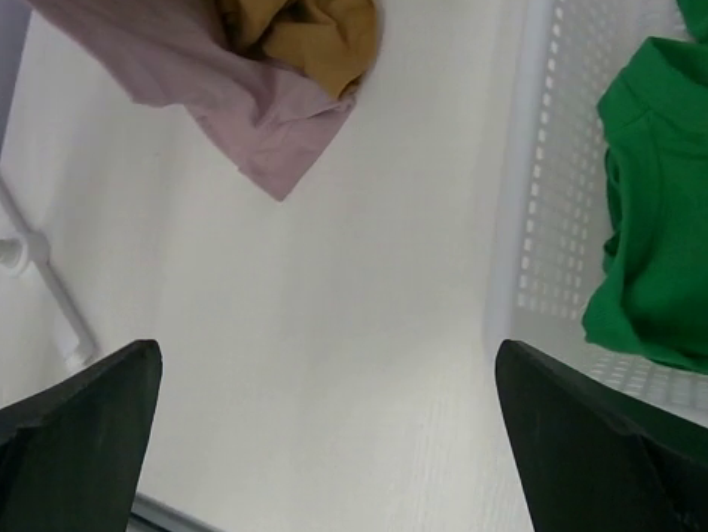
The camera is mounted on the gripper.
If this photo were rotated 180 degrees, would the white basket located at <524, 207> end up left of centre?
Yes
Turn this picture through a full turn: is the white basket located at <524, 207> then on the left or right of it?
Right
